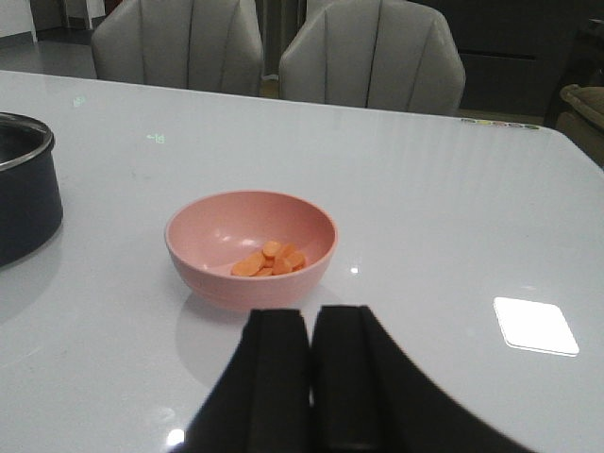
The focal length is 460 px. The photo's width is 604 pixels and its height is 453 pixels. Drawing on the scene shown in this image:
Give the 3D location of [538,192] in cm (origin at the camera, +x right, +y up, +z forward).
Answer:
(30.5, 3.0, 59.8)

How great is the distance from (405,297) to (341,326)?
0.30 metres

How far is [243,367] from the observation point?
0.09 metres

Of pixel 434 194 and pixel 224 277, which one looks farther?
pixel 434 194

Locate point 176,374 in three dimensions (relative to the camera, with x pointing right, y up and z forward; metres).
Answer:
(-0.081, -0.105, 0.309)

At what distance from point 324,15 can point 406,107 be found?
0.32 metres

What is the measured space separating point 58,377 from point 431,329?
0.870ft

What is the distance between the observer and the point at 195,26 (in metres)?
1.31

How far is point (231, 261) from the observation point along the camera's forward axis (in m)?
0.41

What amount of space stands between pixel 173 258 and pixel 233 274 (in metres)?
0.07

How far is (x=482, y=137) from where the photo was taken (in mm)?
775

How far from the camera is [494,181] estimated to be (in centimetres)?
61.9

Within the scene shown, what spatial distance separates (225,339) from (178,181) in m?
0.27

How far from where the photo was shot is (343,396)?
0.09 m

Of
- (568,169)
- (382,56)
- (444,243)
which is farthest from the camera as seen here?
(382,56)

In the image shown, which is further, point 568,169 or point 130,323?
point 568,169

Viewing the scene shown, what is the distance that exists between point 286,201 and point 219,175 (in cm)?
18.5

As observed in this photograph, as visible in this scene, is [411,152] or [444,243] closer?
[444,243]

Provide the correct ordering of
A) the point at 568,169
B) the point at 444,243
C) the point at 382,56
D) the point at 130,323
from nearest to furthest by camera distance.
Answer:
the point at 130,323, the point at 444,243, the point at 568,169, the point at 382,56

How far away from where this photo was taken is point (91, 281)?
15.22 inches

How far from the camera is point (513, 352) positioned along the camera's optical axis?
347 millimetres

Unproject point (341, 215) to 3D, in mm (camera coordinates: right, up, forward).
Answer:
(46, 0, 511)

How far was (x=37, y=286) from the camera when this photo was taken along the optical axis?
376mm
